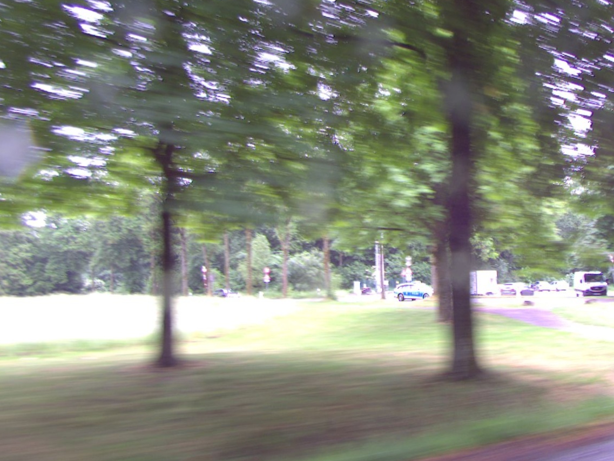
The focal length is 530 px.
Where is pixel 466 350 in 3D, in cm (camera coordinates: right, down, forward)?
(241, 174, 773)

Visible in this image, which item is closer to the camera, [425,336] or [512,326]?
[425,336]

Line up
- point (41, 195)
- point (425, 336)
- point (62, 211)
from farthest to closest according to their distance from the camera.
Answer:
point (425, 336) > point (62, 211) > point (41, 195)

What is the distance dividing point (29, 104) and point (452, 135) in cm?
725

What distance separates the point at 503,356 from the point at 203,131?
304 inches

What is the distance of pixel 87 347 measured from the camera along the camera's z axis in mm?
15998

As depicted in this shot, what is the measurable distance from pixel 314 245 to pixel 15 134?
199 feet

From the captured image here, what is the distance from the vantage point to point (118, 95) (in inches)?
221

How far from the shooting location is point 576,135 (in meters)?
9.91

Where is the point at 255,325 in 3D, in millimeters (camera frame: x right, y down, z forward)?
(-2052, 3717, 22029)

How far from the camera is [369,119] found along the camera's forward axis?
616cm

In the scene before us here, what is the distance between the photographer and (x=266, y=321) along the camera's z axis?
23.4m

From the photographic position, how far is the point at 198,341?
672 inches

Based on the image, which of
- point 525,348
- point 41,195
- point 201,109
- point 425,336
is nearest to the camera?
point 201,109

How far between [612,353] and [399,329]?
26.7 feet

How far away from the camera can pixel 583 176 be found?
8.83 meters

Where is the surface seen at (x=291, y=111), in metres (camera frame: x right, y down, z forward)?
(-0.13, -1.14, 5.41)

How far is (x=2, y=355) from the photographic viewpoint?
14728 mm

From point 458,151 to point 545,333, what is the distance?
8.93 metres

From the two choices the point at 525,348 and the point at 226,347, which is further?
the point at 226,347

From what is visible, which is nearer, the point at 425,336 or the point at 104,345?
the point at 425,336

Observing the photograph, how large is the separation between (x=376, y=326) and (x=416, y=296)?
20.5m

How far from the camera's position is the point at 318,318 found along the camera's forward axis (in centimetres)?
2485
